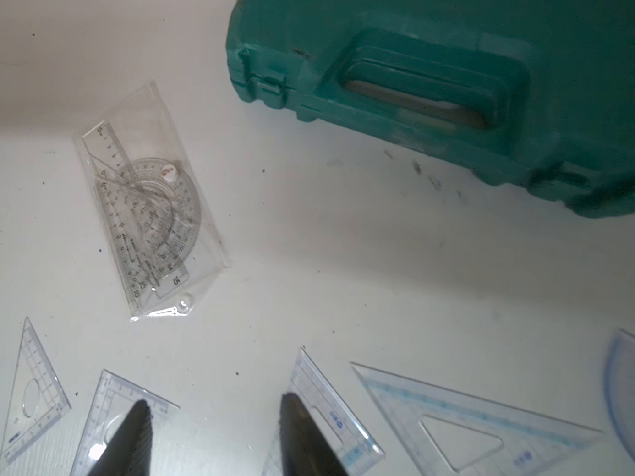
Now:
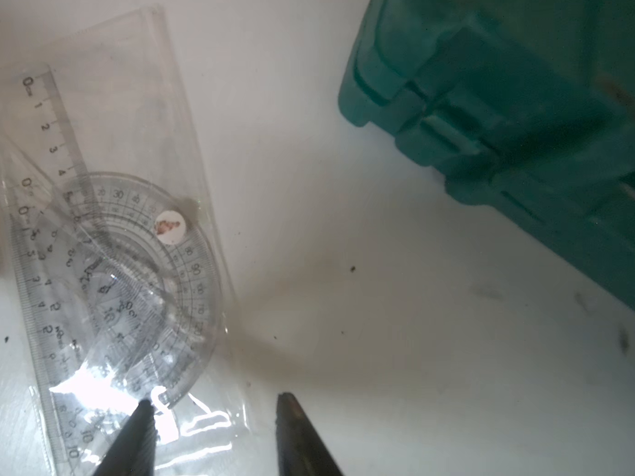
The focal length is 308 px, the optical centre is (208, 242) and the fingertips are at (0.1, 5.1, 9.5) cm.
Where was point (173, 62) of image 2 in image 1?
[161, 102]
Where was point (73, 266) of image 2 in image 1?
[127, 204]
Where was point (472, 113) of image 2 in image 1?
[274, 77]
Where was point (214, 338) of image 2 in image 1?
[198, 222]
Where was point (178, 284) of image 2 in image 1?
[177, 201]
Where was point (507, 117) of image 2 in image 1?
[283, 73]
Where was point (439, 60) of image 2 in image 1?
[248, 62]
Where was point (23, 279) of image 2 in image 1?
[105, 215]
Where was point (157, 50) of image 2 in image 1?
[154, 100]
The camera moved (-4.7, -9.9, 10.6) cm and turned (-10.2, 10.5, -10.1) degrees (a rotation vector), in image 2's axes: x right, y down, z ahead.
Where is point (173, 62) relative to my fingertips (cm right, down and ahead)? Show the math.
In image 1: (161, 102)
Lens distortion: small, but non-square pixels can throw off triangulation
Depth by eye ≈ 12.9 cm
Right of the camera ≈ -1.5 cm
Down from the camera ≈ -7.1 cm
Offset = (right, down, depth) - fingertips = (-1.5, -7.1, 12.9) - (0.1, 5.1, 9.5) = (-1.6, -12.2, 3.4) cm
If I closed now, would that point be between the fingertips? no
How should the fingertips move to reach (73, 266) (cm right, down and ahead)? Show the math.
In image 1: (127, 204)
Lens distortion: small
Without the rotation = (127, 204) rotated by (10.2, -10.5, 10.1) degrees = (72, 121)
Shift in y = 121 - 266 = -145 px
Pixels from centre = 121 - 242 = -121 px
Depth = (focal length * move down - pixels from centre * move ahead) / shift = (308 * (-9.9) - (-121) * 10.6) / (-145) = (-3049.2 - (-1282.6)) / (-145) = -1766.6 / (-145) = 12.2 cm
Right of the camera = (x - centre x) * depth / focal length = (73 - 208) * 12.2 / 308 = -5.3 cm
Down from the camera = (y - centre y) * depth / focal length = (266 - 242) * 12.2 / 308 = 1.0 cm
Offset = (right, down, depth) - fingertips = (-5.3, 1.0, 12.2) - (0.1, 5.1, 9.5) = (-5.4, -4.1, 2.7) cm
If I closed now, would that point be between the fingertips? no
